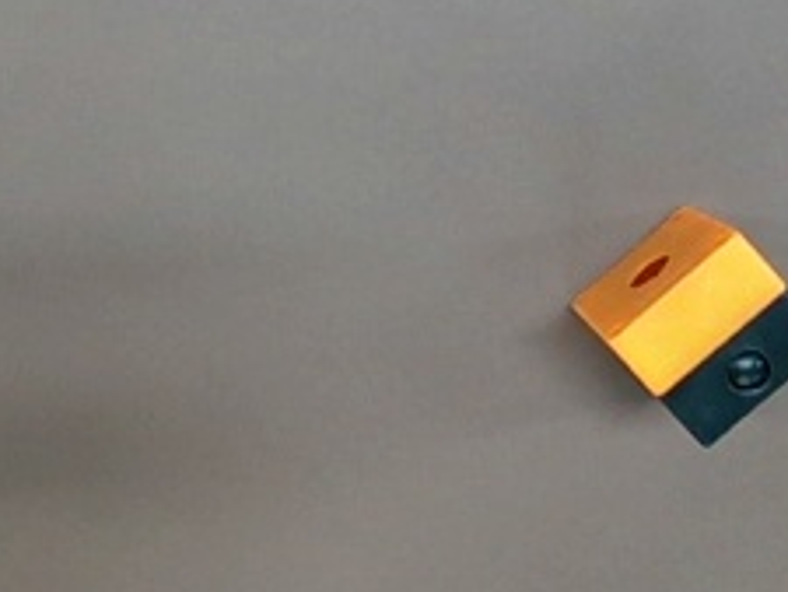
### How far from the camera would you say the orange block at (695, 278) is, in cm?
56.8 cm

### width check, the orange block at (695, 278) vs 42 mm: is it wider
yes

